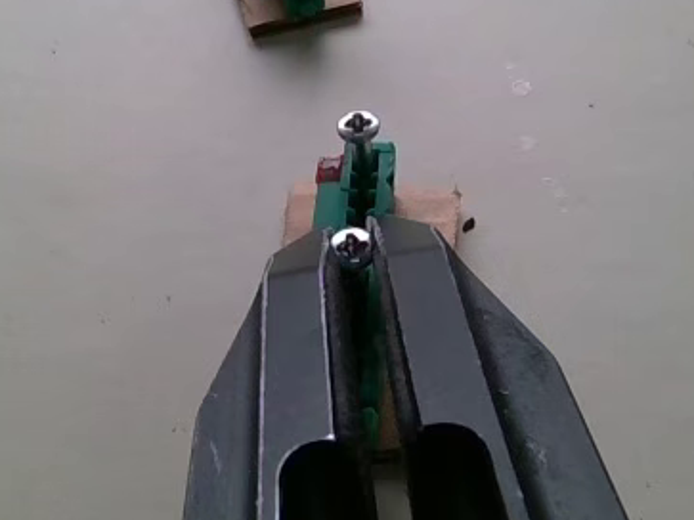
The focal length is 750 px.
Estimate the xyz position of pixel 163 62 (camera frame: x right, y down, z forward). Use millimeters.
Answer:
(-37, -40, 148)

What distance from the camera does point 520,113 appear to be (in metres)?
0.137

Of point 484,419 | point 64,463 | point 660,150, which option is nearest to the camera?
point 484,419

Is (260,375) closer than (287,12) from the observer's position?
Yes

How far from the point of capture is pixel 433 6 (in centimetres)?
15.1

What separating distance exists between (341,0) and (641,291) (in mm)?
80

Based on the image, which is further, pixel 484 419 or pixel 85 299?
pixel 85 299

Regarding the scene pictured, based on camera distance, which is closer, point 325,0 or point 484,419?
point 484,419

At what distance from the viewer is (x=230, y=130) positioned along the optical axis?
0.455 feet

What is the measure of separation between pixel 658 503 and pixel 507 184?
5.4 centimetres

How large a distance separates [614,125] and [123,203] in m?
0.089

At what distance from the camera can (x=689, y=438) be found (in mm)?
109

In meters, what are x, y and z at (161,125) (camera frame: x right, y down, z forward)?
(-0.035, -0.026, 0.140)

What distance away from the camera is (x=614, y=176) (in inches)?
5.15

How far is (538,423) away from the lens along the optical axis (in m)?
0.066

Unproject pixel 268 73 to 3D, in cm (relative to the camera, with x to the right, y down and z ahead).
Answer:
(-1.6, -3.7, 14.6)

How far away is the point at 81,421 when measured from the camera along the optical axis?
0.110 m

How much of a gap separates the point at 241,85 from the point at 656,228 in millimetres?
80

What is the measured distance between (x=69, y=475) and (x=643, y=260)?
0.094 metres

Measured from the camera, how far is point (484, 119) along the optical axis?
0.449ft

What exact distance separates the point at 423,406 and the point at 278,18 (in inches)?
4.11

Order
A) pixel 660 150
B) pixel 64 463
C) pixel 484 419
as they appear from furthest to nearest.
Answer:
pixel 660 150 > pixel 64 463 > pixel 484 419

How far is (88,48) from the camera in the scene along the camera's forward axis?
0.490 ft
